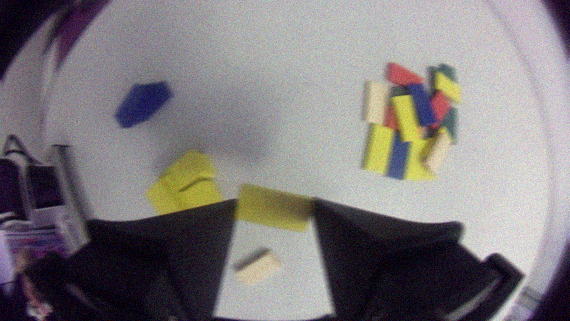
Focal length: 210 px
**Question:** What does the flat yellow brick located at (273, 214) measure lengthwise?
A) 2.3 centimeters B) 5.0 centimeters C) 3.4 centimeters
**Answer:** B)

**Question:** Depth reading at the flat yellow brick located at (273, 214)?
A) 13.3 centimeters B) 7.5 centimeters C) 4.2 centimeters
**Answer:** A)

